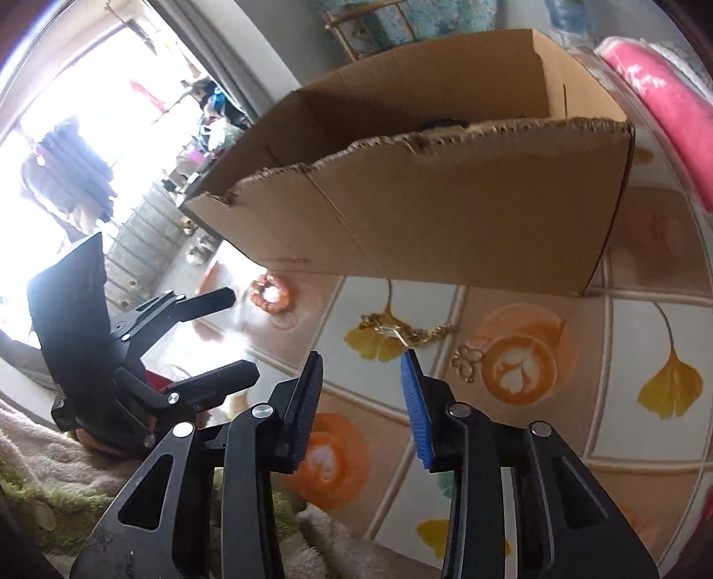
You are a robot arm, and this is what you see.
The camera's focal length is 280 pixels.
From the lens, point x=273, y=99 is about 133.7 centimeters away.
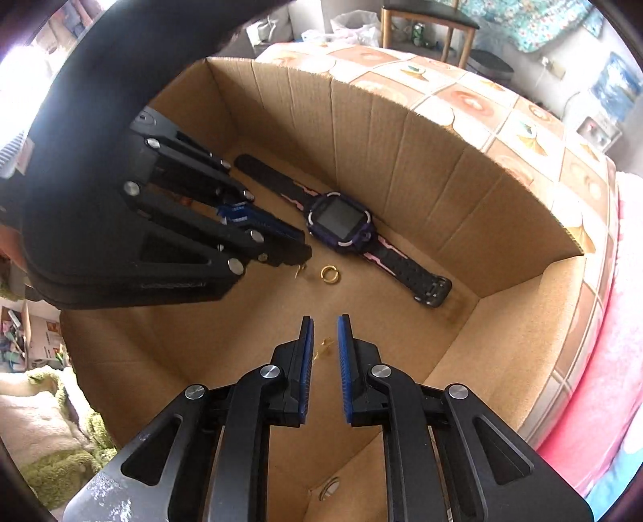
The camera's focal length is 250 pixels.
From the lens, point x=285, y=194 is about 19.0 centimeters away.
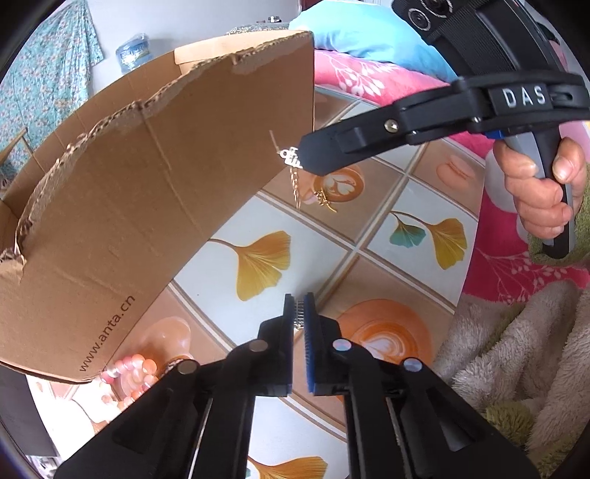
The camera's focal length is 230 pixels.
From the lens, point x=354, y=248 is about 14.6 centimeters away.
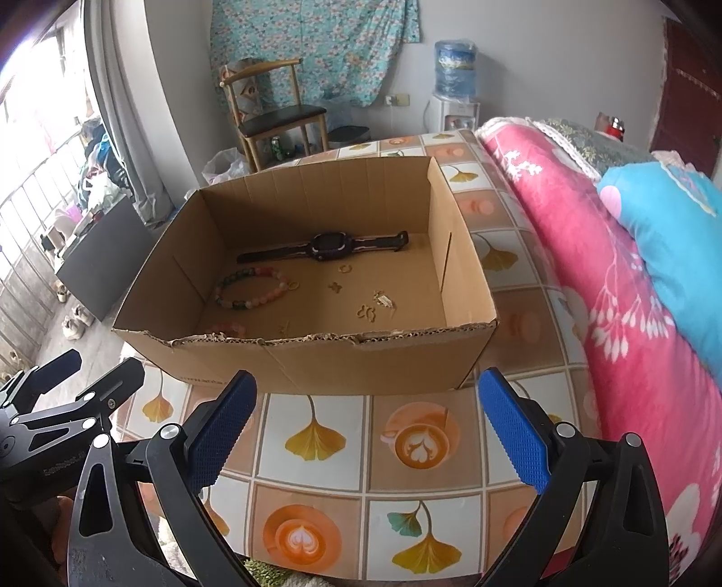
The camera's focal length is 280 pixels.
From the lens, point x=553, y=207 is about 37.0 centimeters away.
